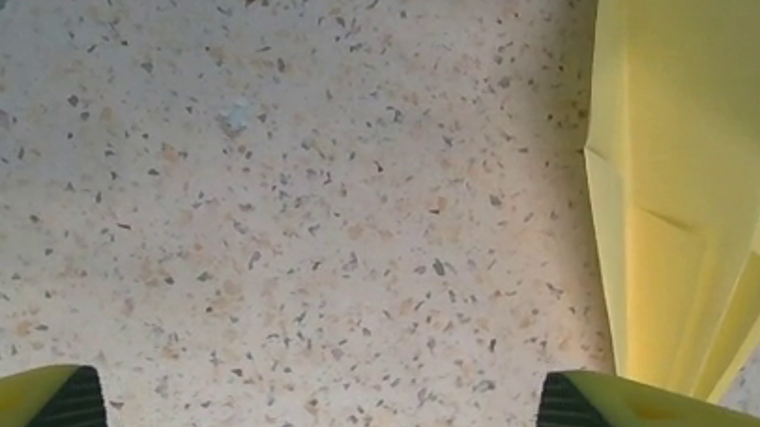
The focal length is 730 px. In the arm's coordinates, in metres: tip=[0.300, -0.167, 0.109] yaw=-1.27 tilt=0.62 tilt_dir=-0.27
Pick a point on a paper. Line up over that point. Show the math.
Paper: at (736, 135)
Where the gripper would land: (184, 285)
Gap right in the picture ≈ 0.155 m
Gap up in the picture ≈ 0.039 m
Picture right, in the arm's axes = (cos(yaw), sin(yaw)) = (cos(-1.27), sin(-1.27)) = (0.296, -0.955)
Picture up, in the arm's axes = (-sin(yaw), cos(yaw)) = (0.955, 0.296)
Move = gap right * picture right + gap up * picture up = 0.155 * (0.296, -0.955) + 0.039 * (0.955, 0.296) = (0.083, -0.136) m
Goal = tip + move = (0.300, -0.167) + (0.083, -0.136) = (0.383, -0.303) m
Length of the move = sqrt(0.083^2 + (-0.136)^2) = 0.159 m
Lined up before moving (within 0.02 m)? 0.159 >= 0.02, so no
